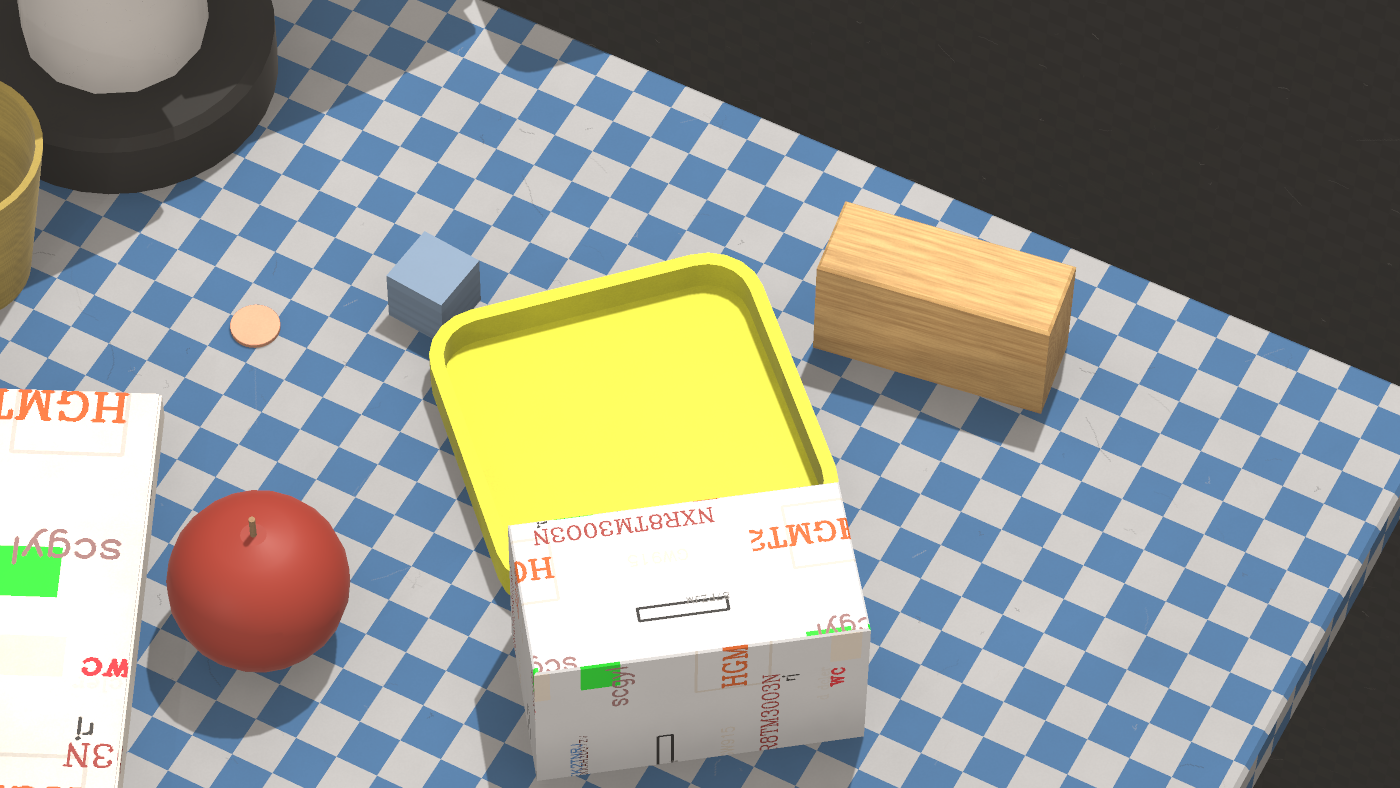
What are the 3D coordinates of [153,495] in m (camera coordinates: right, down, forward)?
(-0.211, 0.039, 2.046)

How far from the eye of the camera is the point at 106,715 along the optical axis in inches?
77.87

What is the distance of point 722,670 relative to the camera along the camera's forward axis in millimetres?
1938

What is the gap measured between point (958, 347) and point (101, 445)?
0.335 meters

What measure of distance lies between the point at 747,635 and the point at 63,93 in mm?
394

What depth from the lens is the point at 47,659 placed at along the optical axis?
1.992m

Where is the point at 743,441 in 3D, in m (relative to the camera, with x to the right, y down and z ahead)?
(0.017, 0.019, 2.067)

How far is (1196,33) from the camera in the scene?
93.99 inches

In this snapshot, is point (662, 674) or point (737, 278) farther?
point (737, 278)

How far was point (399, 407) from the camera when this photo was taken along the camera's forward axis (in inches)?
81.84

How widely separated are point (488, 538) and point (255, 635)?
0.112m

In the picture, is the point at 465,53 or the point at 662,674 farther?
the point at 465,53

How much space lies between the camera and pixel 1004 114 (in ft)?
8.212

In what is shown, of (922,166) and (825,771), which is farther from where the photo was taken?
(922,166)

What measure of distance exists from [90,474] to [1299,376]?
0.476m

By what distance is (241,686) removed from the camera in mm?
2004

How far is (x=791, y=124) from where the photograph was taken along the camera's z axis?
2.594 m

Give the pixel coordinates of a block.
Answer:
(432,285)

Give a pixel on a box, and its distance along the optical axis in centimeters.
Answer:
(688, 630), 193.1 centimeters
